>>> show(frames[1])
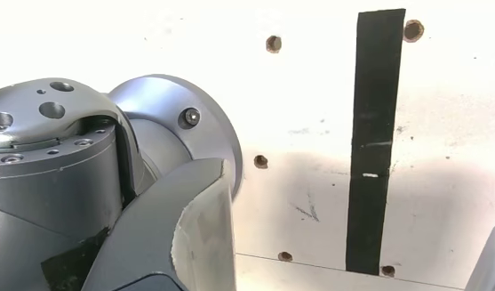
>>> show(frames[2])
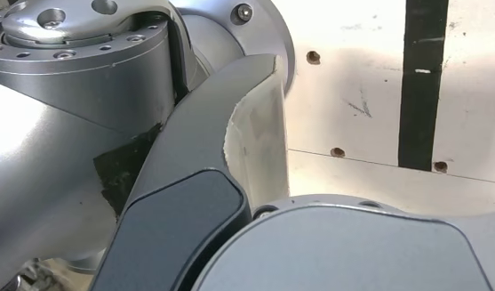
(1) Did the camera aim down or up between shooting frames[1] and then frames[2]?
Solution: down
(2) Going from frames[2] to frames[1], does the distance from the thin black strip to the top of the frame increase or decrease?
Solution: increase
